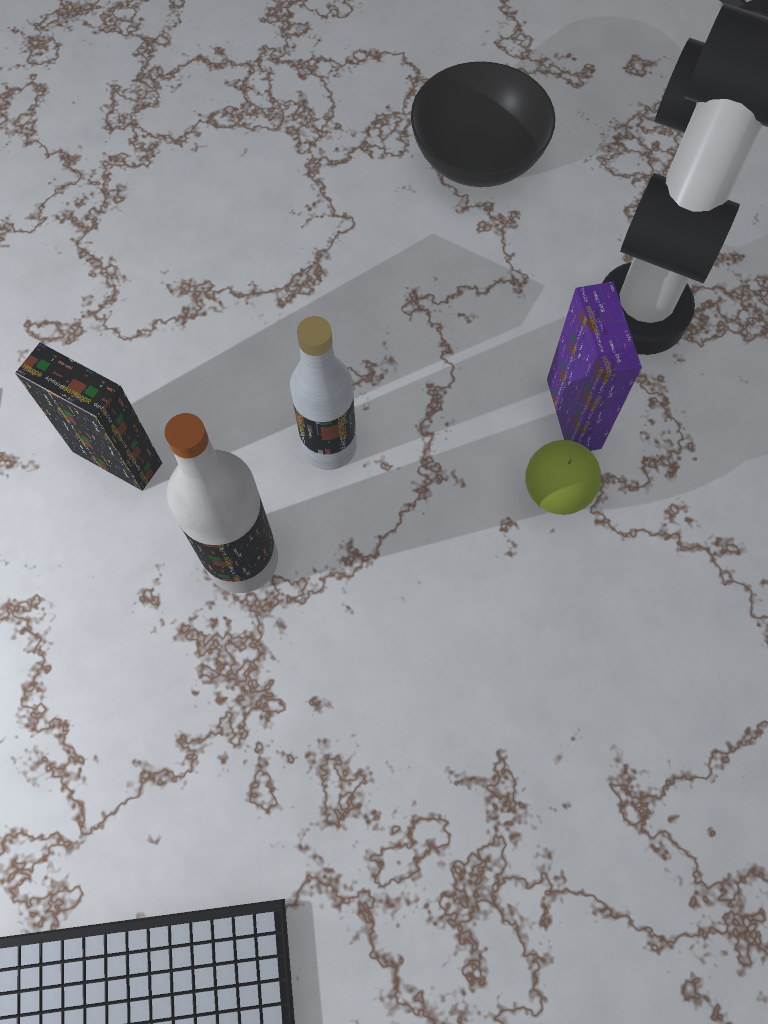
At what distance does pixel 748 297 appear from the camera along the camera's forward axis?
111.0 cm

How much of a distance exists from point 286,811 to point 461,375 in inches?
19.77

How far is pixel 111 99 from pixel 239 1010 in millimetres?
1061

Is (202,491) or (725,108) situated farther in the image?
(725,108)

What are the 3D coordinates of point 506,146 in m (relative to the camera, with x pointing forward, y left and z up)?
(1.186, -0.152, 0.454)

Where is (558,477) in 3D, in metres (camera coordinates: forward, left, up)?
(0.954, -0.174, 0.034)

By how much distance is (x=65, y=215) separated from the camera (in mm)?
1156

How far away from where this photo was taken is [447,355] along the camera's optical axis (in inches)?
42.66

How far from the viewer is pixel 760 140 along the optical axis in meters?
1.19

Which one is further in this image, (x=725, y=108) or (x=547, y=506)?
(x=547, y=506)

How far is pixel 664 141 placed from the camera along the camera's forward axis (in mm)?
1193

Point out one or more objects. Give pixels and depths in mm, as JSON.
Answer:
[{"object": "bottle", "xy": [323, 398], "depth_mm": 892}, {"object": "box", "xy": [90, 415], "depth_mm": 867}]

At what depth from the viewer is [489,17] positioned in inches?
50.00

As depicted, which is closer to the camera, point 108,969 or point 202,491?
point 202,491

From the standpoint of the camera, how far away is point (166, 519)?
1.01 meters

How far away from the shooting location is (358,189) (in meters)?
1.17

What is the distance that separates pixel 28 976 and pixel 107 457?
0.48 m

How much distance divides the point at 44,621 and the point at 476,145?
0.76m
